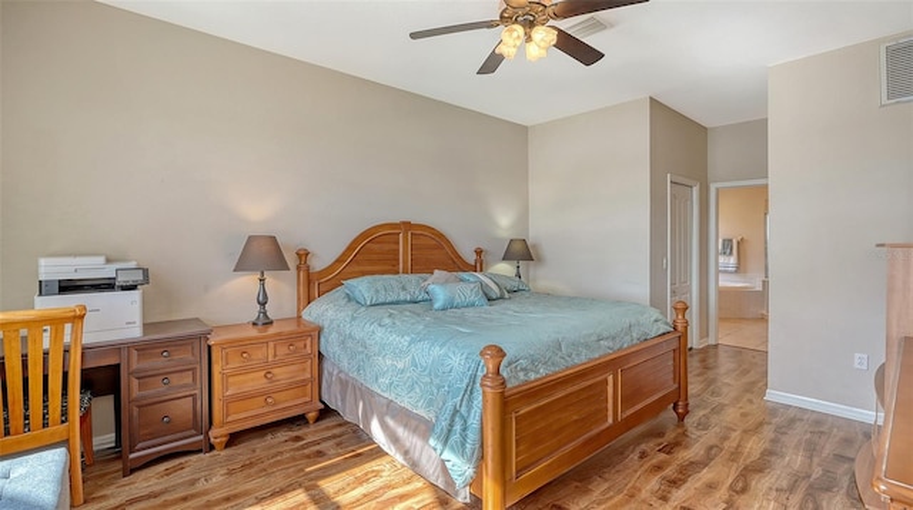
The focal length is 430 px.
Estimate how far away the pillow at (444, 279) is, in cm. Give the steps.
Endpoints: (423, 284), (459, 278)
Physical size ~ 30.7 cm
Size in the image = sqrt((459 - 423)**2 + (284 - 278)**2) = 36 px
Depth = focal length * physical size / size in the image = 430 * 30.7 / 36 = 366.7 cm
